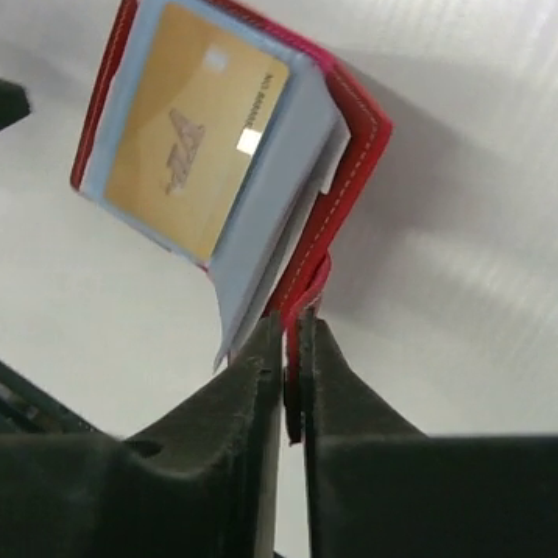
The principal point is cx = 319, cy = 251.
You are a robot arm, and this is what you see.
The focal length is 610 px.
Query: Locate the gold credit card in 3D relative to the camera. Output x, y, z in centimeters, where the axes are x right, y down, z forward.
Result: (-3.9, -5.7, 21.8)
